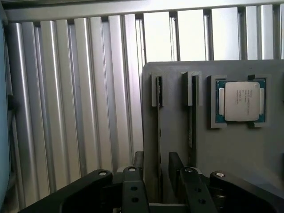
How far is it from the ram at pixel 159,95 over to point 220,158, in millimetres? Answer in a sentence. The distance separating the ram at pixel 159,95 and point 220,158 is roughly 104 millimetres.
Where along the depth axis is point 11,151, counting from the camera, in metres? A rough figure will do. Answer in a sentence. Point 11,151 is at a depth of 0.21 metres.
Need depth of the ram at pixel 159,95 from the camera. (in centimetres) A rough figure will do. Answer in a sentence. The ram at pixel 159,95 has a depth from the camera of 18 centimetres.
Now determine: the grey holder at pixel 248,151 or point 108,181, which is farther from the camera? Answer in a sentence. Looking at the grey holder at pixel 248,151 and point 108,181, the one further back is the grey holder at pixel 248,151.
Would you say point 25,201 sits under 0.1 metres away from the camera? no
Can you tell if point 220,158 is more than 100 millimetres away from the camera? yes
